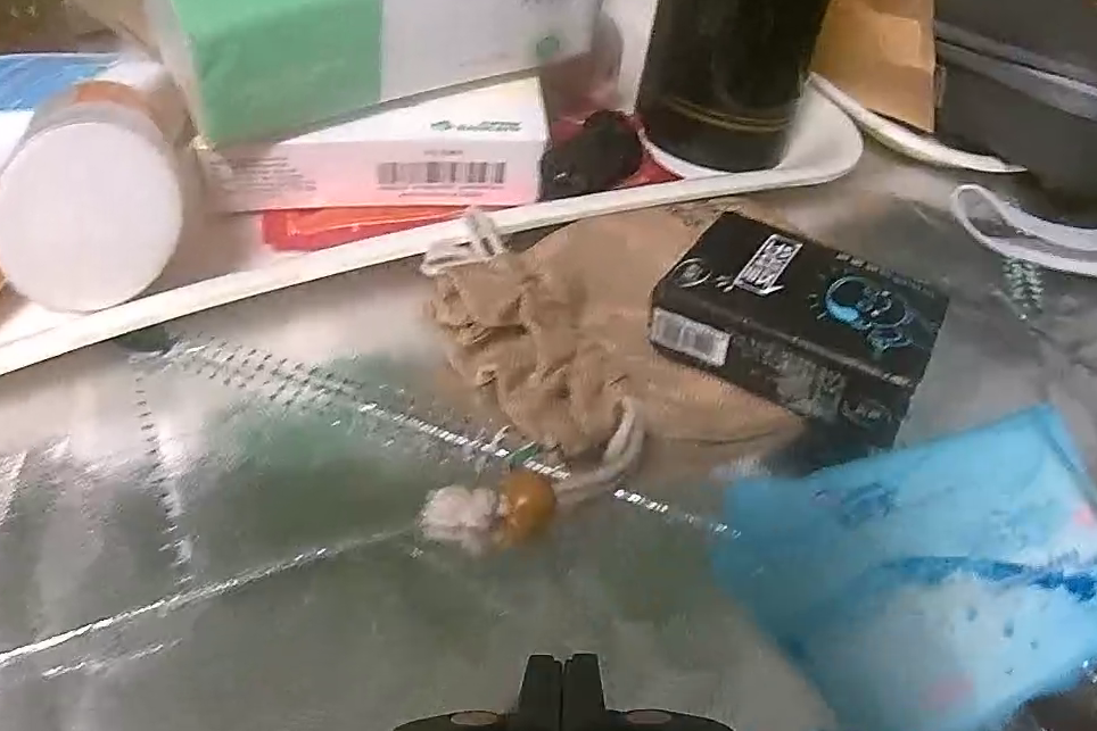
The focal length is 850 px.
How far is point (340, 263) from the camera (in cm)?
22.2
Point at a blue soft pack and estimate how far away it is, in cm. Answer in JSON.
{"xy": [942, 586], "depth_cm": 17.9}
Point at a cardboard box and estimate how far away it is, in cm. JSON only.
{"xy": [802, 323], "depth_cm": 20.0}
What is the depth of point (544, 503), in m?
0.191
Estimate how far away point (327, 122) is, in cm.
23.0
